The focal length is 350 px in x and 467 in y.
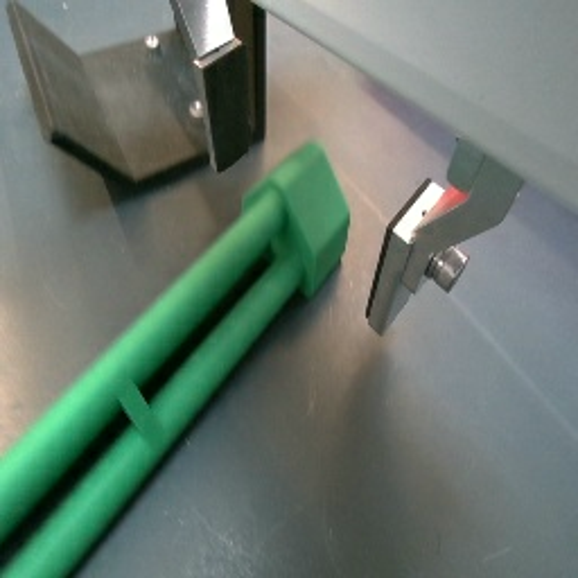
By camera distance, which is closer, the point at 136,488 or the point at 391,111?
the point at 136,488

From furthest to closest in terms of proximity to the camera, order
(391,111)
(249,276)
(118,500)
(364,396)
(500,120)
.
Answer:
(391,111)
(249,276)
(364,396)
(118,500)
(500,120)

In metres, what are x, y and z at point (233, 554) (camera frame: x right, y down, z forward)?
(-0.014, 0.059, 0.104)

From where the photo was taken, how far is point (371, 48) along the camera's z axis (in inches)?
2.90

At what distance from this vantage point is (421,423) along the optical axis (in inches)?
4.95

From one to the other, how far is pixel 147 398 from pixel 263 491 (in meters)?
0.048

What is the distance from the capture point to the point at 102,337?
0.455ft

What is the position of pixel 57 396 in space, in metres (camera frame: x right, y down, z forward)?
(-0.081, 0.029, 0.126)

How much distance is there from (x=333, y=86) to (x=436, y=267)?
6.55 inches

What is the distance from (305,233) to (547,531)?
107 millimetres

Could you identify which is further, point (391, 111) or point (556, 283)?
point (391, 111)

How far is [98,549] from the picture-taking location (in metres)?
0.103

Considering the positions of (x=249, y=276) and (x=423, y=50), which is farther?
(x=249, y=276)

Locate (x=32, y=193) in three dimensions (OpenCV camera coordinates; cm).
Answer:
(-12.7, -3.7, 17.8)

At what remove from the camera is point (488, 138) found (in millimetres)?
63

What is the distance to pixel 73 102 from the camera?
176mm

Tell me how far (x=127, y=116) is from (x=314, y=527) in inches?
7.42

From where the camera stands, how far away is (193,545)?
0.105 metres

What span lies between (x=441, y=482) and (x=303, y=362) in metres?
0.056

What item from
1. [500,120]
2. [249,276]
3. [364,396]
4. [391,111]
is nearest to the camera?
[500,120]

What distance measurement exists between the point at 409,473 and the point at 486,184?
0.241ft

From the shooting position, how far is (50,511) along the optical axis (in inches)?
4.25

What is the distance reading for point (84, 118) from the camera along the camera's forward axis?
17.4 centimetres
